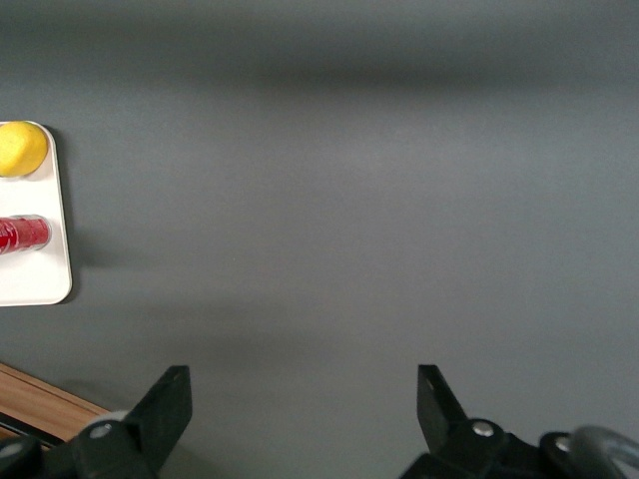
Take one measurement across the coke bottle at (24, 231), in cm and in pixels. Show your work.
Physical size ~ 4.6 cm
Edge pixels: (24, 216), (25, 249)
Size in the image = sqrt((25 - 24)**2 + (249 - 216)**2) = 33 px
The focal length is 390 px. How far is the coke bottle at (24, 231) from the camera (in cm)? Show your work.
Depth = focal length * physical size / size in the image = 390 * 4.6 / 33 = 54.4 cm
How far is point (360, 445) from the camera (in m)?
0.60
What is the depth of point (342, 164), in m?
0.56
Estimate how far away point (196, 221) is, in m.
0.56
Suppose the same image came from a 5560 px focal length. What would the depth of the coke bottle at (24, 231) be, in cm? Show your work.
Depth = focal length * physical size / size in the image = 5560 * 4.6 / 33 = 775.0 cm
